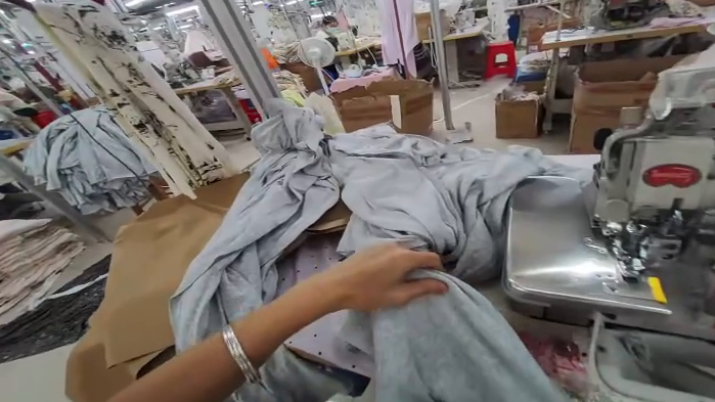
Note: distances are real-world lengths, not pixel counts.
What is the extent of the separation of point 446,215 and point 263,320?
0.764 ft

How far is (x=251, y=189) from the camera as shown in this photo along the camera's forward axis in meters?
0.588

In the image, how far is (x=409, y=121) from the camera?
2069 millimetres

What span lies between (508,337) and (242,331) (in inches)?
9.03

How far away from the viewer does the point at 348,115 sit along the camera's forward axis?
2108mm

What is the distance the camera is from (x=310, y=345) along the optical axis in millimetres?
400

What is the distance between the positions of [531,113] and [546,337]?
204.6 centimetres

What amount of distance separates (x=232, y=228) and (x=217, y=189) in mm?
286

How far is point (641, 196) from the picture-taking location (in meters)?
0.239

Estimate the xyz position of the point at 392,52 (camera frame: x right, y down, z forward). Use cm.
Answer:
(33.7, -190.6, 289.5)

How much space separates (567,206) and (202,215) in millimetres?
637

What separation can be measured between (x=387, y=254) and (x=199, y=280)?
0.255 meters

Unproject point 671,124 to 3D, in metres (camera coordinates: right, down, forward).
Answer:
(0.216, -0.070, 0.201)

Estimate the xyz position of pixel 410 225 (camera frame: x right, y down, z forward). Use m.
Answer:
(0.062, 0.035, 0.377)

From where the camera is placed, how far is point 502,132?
2102mm

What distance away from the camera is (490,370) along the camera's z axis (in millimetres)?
303

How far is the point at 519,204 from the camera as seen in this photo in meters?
0.380

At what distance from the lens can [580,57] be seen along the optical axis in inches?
65.69
